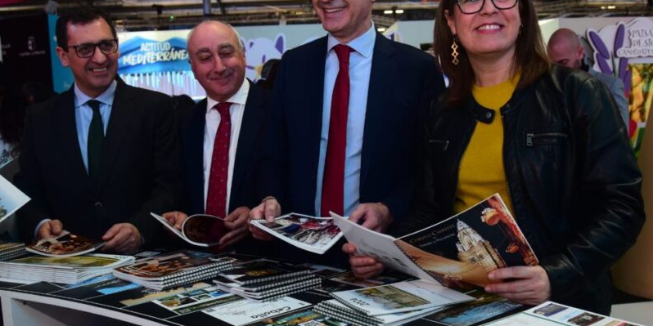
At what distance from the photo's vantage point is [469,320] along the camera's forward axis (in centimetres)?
139

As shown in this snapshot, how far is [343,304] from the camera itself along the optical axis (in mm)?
1481

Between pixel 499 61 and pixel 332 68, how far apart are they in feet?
2.18

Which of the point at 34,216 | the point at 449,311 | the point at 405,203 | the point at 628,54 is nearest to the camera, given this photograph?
the point at 449,311

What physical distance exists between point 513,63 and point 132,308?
1.23 m

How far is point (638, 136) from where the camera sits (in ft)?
29.1

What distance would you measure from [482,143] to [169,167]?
4.60 feet

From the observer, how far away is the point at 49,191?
2.56m

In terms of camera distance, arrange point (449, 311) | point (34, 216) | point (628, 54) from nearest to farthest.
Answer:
point (449, 311), point (34, 216), point (628, 54)

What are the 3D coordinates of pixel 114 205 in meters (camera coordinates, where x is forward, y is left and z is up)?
(2.51, 0.86, -0.17)

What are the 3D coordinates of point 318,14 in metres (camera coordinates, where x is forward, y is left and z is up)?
(2.15, 0.03, 0.51)

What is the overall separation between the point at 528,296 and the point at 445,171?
438 mm

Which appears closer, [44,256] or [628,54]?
[44,256]

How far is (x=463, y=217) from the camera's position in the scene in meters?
1.43

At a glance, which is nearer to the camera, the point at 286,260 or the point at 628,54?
the point at 286,260

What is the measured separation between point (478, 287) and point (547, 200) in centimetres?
29

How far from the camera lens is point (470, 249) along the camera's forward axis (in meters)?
1.47

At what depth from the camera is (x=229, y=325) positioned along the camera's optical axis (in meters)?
1.46

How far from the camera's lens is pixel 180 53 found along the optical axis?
957cm

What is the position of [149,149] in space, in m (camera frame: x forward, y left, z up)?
(2.62, 0.75, 0.06)

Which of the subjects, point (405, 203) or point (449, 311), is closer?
point (449, 311)

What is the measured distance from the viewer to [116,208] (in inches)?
98.7

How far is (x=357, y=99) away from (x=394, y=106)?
0.14 metres
